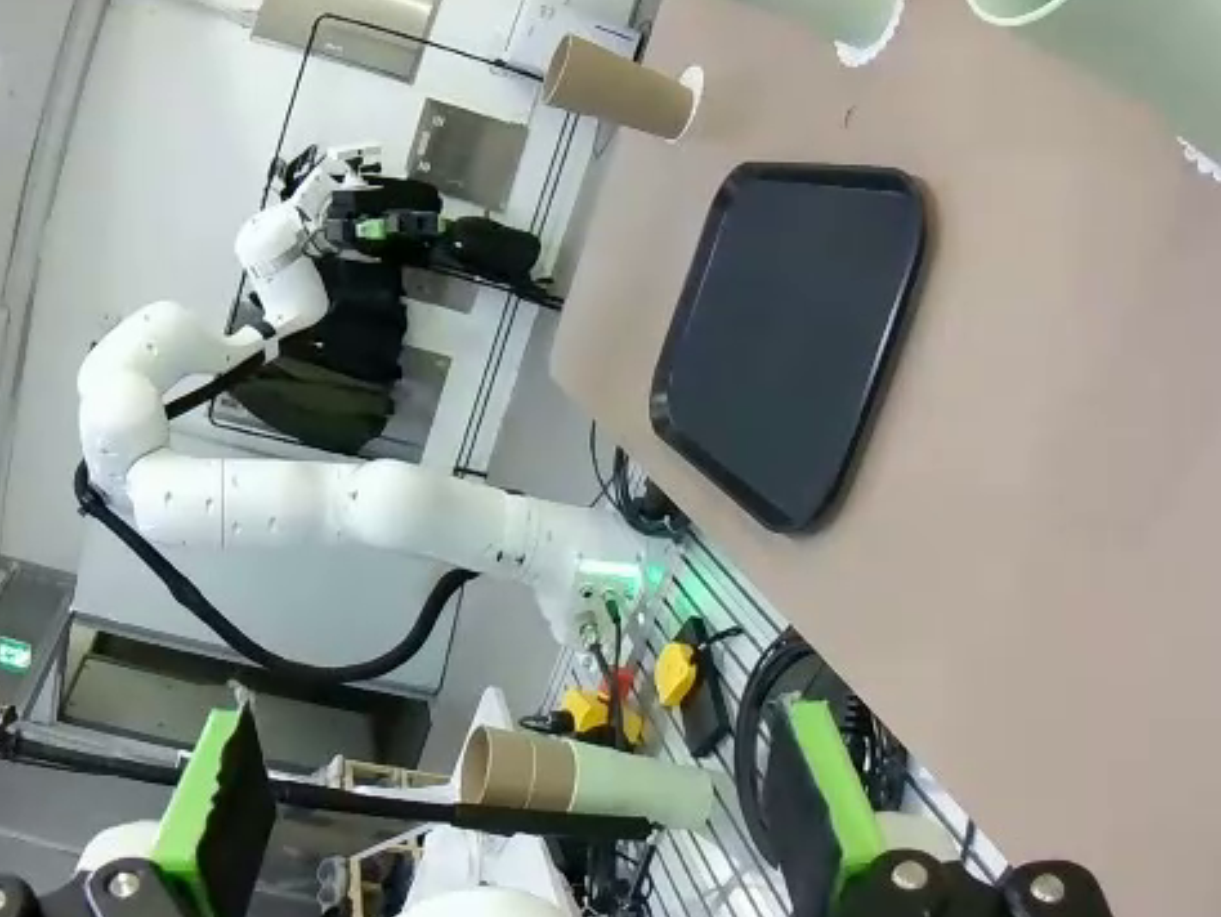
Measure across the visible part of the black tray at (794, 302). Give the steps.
Real span ~ 26.6 cm
Edge pixels: (729, 493), (842, 166)
Span in the image = sqrt((842 - 729)**2 + (493 - 166)**2) = 346 px
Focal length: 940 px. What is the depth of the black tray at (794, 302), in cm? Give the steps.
Distance from the camera = focal length * real span / span in the image = 940 * 26.6 / 346 = 72.3 cm
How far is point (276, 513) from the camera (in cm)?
104.8
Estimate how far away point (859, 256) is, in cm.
61.9
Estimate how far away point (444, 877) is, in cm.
142.2
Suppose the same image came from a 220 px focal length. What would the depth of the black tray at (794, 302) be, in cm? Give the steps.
Distance from the camera = focal length * real span / span in the image = 220 * 26.6 / 346 = 16.9 cm
